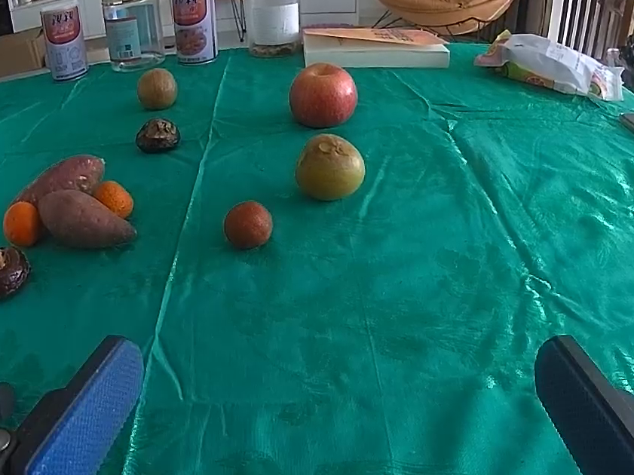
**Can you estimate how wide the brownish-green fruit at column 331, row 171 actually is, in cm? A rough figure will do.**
5 cm

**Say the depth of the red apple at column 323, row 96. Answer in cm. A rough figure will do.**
43 cm

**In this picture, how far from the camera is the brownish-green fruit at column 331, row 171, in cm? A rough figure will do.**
33 cm

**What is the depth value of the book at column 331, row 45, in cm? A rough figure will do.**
62 cm

